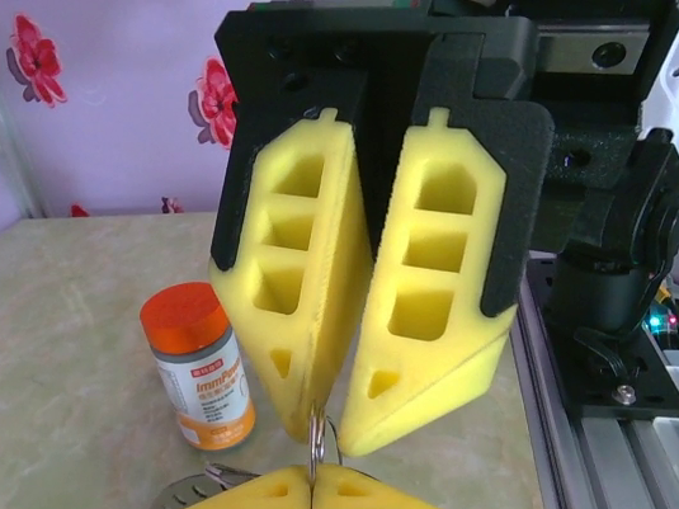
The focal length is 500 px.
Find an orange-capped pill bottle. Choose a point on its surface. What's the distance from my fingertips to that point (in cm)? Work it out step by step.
Where the fingertips would meet: pixel (311, 460), depth ≈ 9.5 cm
Orange-capped pill bottle: pixel (188, 333), depth ≈ 28.6 cm
Ahead = object depth - fingertip depth = 28.6 - 9.5 = 19.1 cm
Right of the fingertips ≈ -6.9 cm
Down from the fingertips ≈ -1.3 cm
Straight-line distance = √(ahead² + right² + down²) = √(19.1² + (-6.9)² + (-1.3)²) = 20.3 cm
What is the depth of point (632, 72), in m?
0.106
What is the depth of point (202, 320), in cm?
28.8
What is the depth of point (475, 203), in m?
0.093
